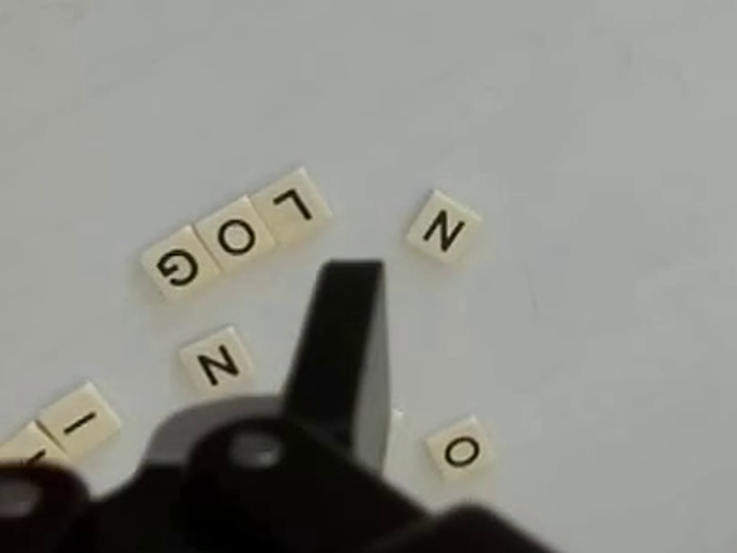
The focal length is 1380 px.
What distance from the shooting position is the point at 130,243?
0.42m

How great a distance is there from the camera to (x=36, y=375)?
1.440 ft

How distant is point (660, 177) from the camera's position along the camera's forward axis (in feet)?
1.44

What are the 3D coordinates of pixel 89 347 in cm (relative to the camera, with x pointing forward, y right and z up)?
(43.7, -8.4, -2.1)

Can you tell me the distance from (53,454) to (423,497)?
12.0 centimetres

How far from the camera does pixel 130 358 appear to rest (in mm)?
441

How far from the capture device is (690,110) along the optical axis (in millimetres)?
431

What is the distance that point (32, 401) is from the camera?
442mm

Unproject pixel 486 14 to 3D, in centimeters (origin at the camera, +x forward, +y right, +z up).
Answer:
(41.1, 3.6, 7.9)

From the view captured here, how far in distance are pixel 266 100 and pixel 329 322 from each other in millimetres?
279

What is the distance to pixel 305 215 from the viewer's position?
0.43 metres

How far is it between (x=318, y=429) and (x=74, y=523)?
2.3cm

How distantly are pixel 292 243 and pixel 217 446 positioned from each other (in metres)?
0.31

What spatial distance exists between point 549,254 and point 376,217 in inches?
2.31

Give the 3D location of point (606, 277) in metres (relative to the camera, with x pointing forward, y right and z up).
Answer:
(0.451, 0.079, 0.000)

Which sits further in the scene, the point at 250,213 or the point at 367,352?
the point at 250,213

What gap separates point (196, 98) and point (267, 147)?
0.03m

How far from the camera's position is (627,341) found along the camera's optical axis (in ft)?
1.51

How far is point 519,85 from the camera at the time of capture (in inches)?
16.59
